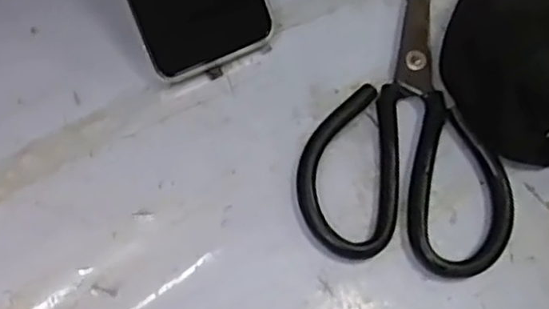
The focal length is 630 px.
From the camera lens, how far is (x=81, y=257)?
0.308 metres

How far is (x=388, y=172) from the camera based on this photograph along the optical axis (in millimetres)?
340

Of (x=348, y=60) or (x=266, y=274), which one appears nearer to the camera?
(x=266, y=274)

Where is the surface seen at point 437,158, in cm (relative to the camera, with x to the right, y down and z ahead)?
(8.7, 0.2, 36.2)

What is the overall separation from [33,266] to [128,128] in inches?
3.49

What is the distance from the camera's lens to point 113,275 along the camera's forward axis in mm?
306

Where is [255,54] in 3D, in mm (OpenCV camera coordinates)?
(-12, -58, 367)

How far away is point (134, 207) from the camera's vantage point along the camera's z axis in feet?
1.057

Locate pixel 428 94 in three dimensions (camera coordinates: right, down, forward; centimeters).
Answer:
(8.2, -3.2, 35.9)

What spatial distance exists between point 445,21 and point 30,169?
0.250 meters

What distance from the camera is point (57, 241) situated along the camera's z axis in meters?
0.310

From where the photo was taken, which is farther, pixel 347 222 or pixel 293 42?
pixel 293 42

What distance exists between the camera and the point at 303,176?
13.06 inches

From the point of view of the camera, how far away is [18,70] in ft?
1.130

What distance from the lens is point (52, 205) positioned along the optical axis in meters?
0.317

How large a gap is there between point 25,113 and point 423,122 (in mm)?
218

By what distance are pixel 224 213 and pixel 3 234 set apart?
4.51 inches

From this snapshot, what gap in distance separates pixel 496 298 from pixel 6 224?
0.246 meters

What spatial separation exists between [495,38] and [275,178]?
0.131 m

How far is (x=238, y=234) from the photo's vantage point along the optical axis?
323mm
